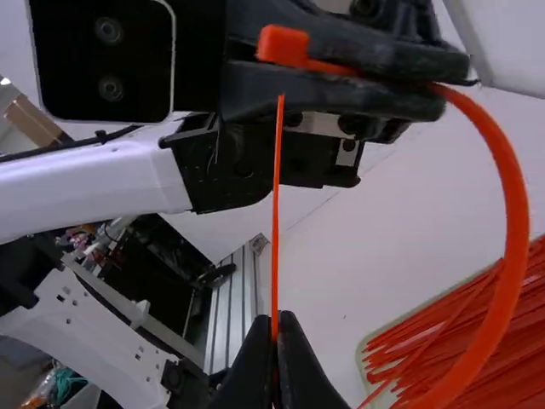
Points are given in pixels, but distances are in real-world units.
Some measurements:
From point (234, 301), how far is point (254, 296)? A rough figure will do.
~5 centimetres
From point (184, 245), how far is point (144, 119)? A rough figure will do.
~206 centimetres
From point (83, 374), how far is point (279, 59)? A rough figure will do.
~39 centimetres
